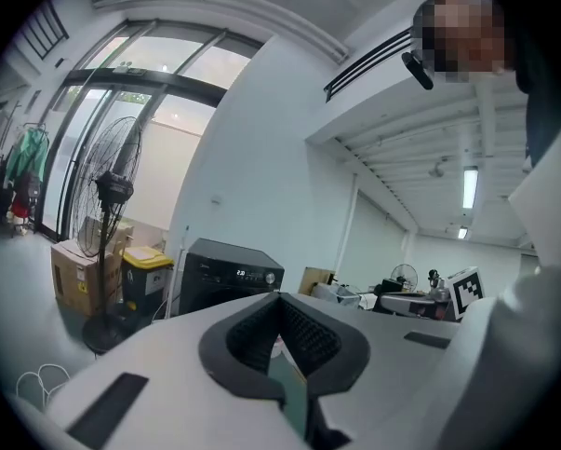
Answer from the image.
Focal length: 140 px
[request] How far off is the washing machine located at (226,276) from whoever took this picture? Use centimetres. Reply in plain English.
[reply] I'd say 72cm.
[request] How long would a straight line from the washing machine located at (226,276) to the spot at (233,223) be? Use centimetres. Reply in plain English.
[reply] About 84cm apart.
[request] quick check: the spot at (399,169) or the spot at (233,223) closer to cam? Reply in plain English.
[reply] The spot at (233,223) is closest.
[request] What's the distance to the spot at (371,259) from the camera position? Use centimetres. Reply in plain English.
[reply] Depth: 315cm.
[request] camera distance: the spot at (373,280) less than the spot at (296,126)?
[reply] no
[request] Now find how far the spot at (371,259) is from the spot at (199,240). Use centimetres. Reply in plain English.
[reply] Around 373cm, point to point.
[request] Range to the spot at (289,180)? Use centimetres. Reply in plain English.
[reply] Around 175cm.
[request] distance from camera to the spot at (199,240)? Use centimetres. Reply in plain English.
[reply] It's about 102cm away.
